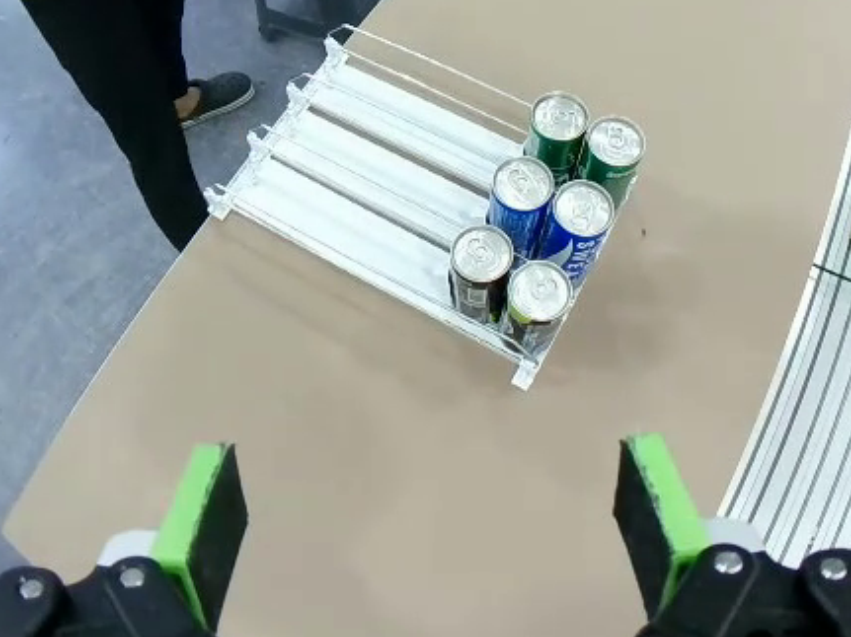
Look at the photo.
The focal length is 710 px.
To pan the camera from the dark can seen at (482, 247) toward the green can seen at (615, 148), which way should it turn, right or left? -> right
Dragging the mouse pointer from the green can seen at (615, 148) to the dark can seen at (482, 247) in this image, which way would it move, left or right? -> left
